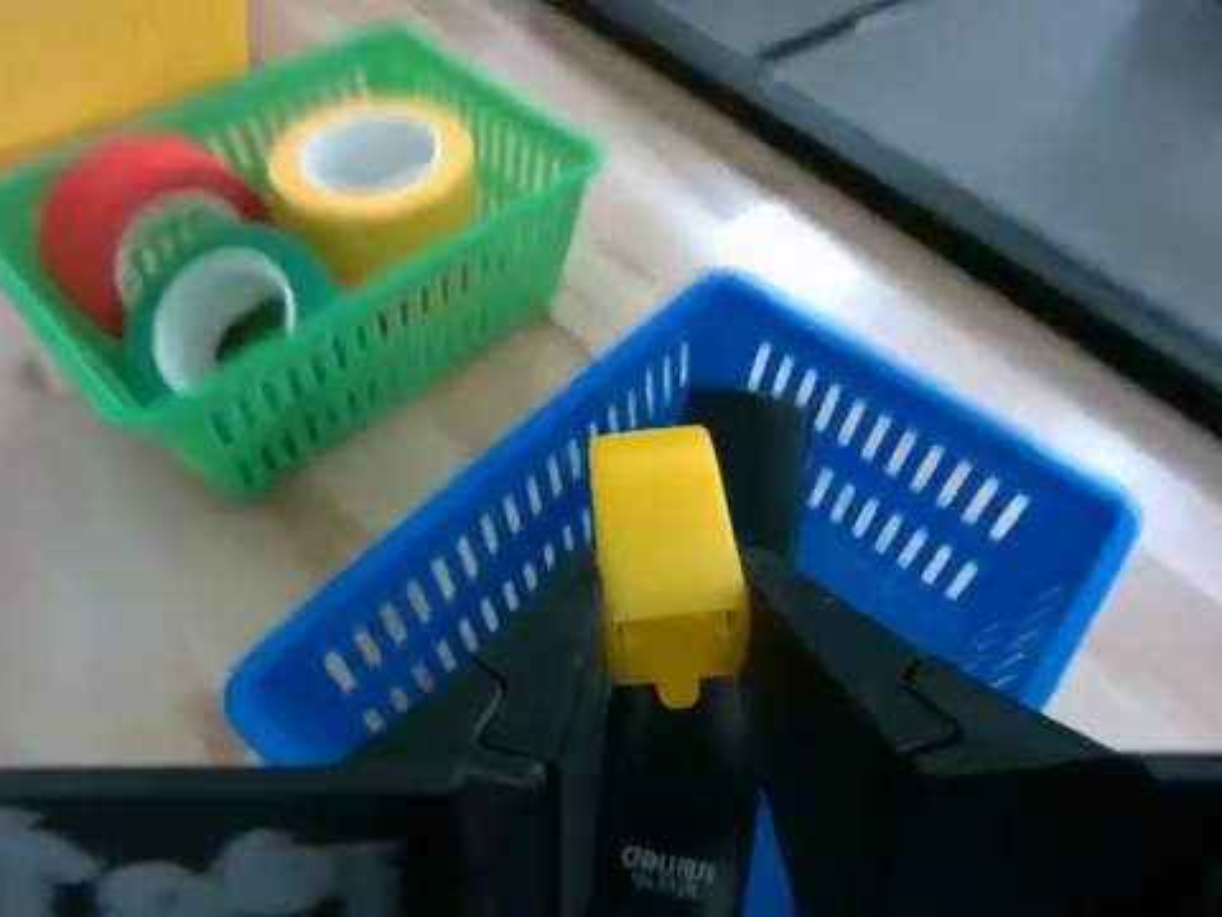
In the real world, how long is the small yellow block, in inches?
1.4 inches

Depth estimate for the blue basket at (963, 536), please. Give it in inches.
7.7 inches

What depth does the camera see the red roll at (148, 174) at, in inches?
8.9 inches

I'd like the distance from the camera to the green basket at (301, 390). Give it in inches.
8.5 inches

Which of these two is further from the camera: the small yellow block, the green roll at (245, 271)?
The green roll

width of the small yellow block, in inches?
0.7 inches

